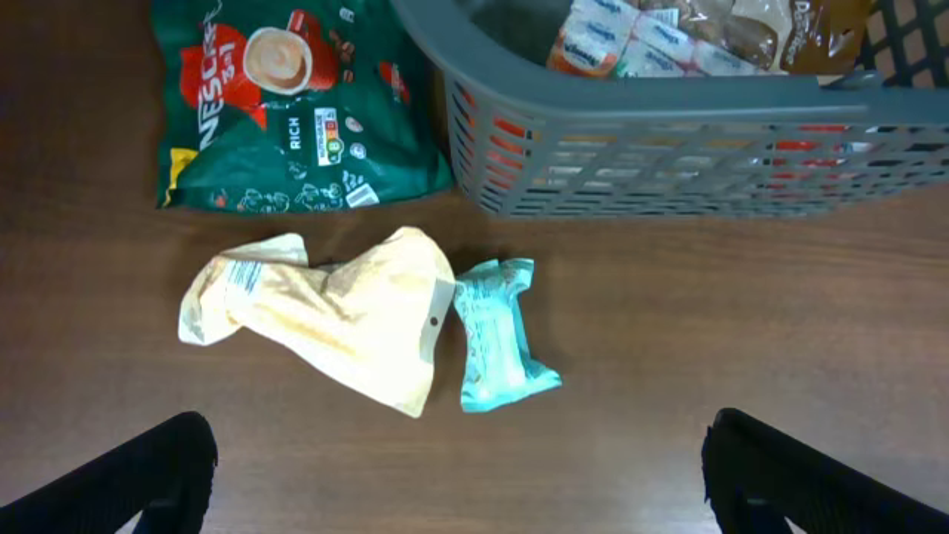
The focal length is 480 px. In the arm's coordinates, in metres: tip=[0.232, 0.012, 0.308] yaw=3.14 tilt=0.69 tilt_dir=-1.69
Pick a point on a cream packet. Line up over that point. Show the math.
Cream packet: at (343, 318)
Spot straight below the gripper: (438, 393)
Error right in the picture ≈ -0.077 m
Error up in the picture ≈ 0.058 m
Picture right, in the arm's axes = (cos(yaw), sin(yaw)) = (cos(3.14), sin(3.14)) = (-1.000, 0.002)
Picture up, in the arm's axes = (-sin(yaw), cos(yaw)) = (-0.002, -1.000)
Move = error right * picture right + error up * picture up = -0.077 * (-1.000, 0.002) + 0.058 * (-0.002, -1.000) = (0.077, -0.058) m
New position = tip + move = (0.232, 0.012) + (0.077, -0.058) = (0.309, -0.046) m
Length of the move = sqrt(0.077^2 + (-0.058)^2) = 0.096 m
Lined up before the move (within 0.02 m)? 0.096 >= 0.02, so no
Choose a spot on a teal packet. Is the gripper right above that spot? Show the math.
Teal packet: at (497, 334)
Spot straight below the gripper: (438, 393)
Error right in the picture ≈ 0.044 m
Error up in the picture ≈ 0.046 m
Picture right, in the arm's axes = (cos(yaw), sin(yaw)) = (cos(3.14), sin(3.14)) = (-1.000, 0.002)
Picture up, in the arm's axes = (-sin(yaw), cos(yaw)) = (-0.002, -1.000)
Move = error right * picture right + error up * picture up = 0.044 * (-1.000, 0.002) + 0.046 * (-0.002, -1.000) = (-0.044, -0.046) m
New position = tip + move = (0.232, 0.012) + (-0.044, -0.046) = (0.188, -0.034) m
Length of the move = sqrt((-0.044)^2 + (-0.046)^2) = 0.064 m
Lined up (within 0.02 m)? 0.064 >= 0.02, so no
